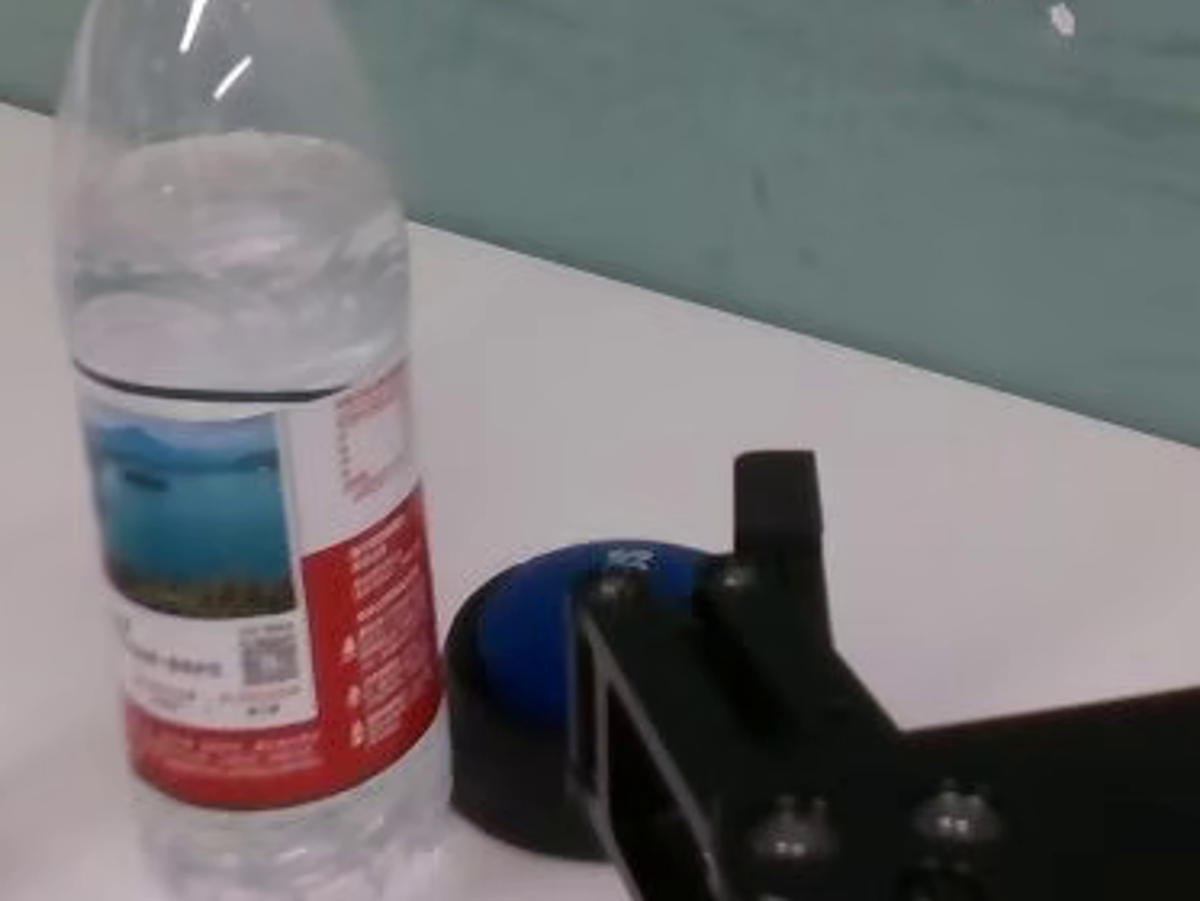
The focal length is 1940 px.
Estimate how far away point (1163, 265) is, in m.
0.578
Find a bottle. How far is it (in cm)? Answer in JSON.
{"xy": [230, 230], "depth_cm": 34.3}
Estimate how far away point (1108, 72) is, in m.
0.569
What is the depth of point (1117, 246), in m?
0.585
